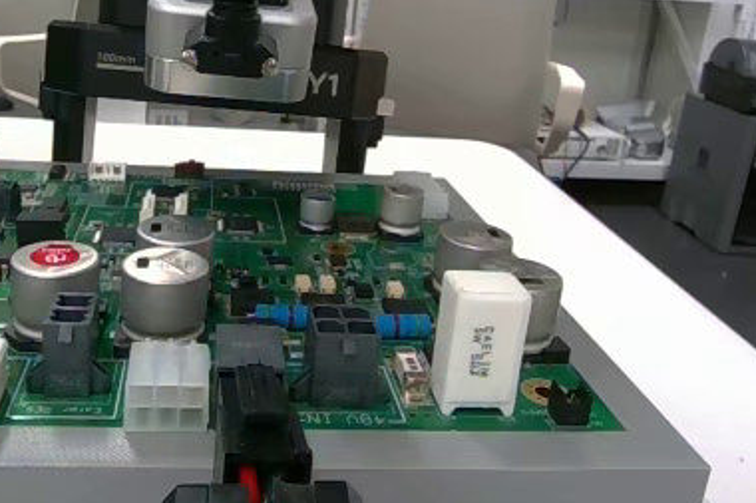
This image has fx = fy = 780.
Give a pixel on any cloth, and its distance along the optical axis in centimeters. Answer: This photo doesn't show any cloth.
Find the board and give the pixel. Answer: (269, 265)
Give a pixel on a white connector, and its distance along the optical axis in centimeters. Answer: (170, 386), 13 cm
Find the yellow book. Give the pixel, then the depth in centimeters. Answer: No yellow book in view, so I can't say.
